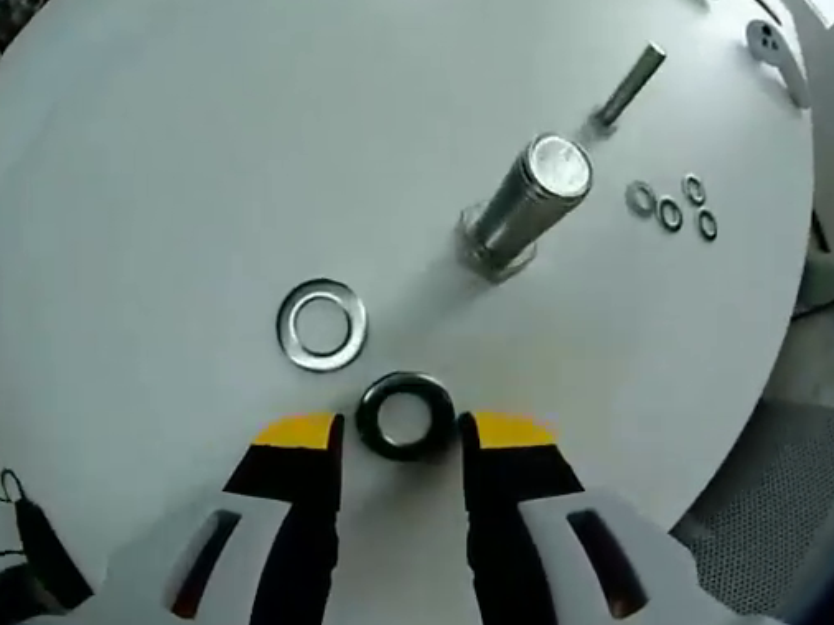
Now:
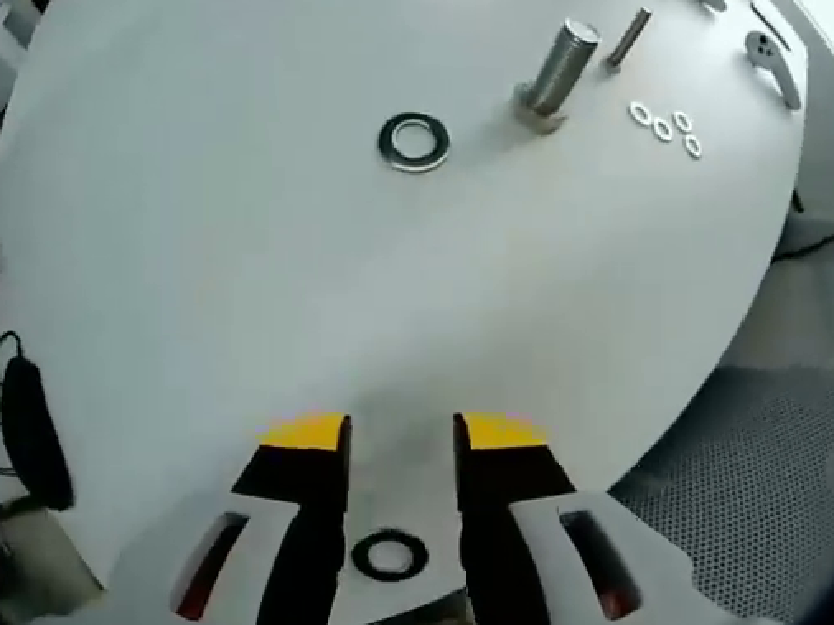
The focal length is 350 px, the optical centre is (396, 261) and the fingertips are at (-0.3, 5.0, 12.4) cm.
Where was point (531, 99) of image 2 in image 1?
[478, 242]
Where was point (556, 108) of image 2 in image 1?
[513, 254]
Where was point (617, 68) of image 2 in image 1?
[611, 128]
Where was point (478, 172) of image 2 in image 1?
[412, 347]
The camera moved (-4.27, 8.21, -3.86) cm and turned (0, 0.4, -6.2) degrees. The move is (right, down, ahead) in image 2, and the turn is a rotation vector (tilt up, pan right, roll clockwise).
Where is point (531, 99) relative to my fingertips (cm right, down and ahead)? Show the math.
In image 1: (478, 242)
Lens distortion: too large to triangulate
Depth by eye ≈ 16.1 cm
Right of the camera ≈ 7.1 cm
Down from the camera ≈ -8.5 cm
Offset = (right, down, depth) - fingertips = (7.1, -8.5, 16.1) - (-0.3, 5.0, 12.4) = (7.4, -13.5, 3.7) cm
Between the fingers? no
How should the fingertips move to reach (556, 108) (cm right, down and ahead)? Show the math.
In image 1: (513, 254)
Lens distortion: too large to triangulate
Depth by eye ≈ 15.9 cm
Right of the camera ≈ 8.5 cm
Down from the camera ≈ -8.1 cm
Offset = (right, down, depth) - fingertips = (8.5, -8.1, 15.9) - (-0.3, 5.0, 12.4) = (8.8, -13.1, 3.5) cm
Between the fingers? no
